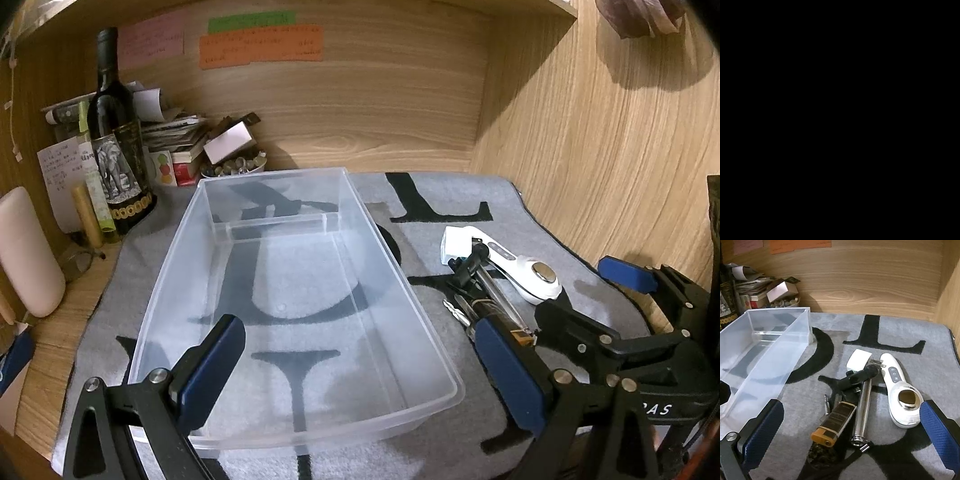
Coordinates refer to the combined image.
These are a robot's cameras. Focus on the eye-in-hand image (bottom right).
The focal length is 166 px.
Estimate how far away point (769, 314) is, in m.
0.317
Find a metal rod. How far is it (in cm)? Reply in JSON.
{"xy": [864, 406], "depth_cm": 20.2}
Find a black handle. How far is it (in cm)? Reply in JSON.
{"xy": [860, 375], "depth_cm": 23.4}
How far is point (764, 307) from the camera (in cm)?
44.0
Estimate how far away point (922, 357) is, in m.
0.301
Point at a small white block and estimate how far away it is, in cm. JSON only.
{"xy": [859, 359], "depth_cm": 25.0}
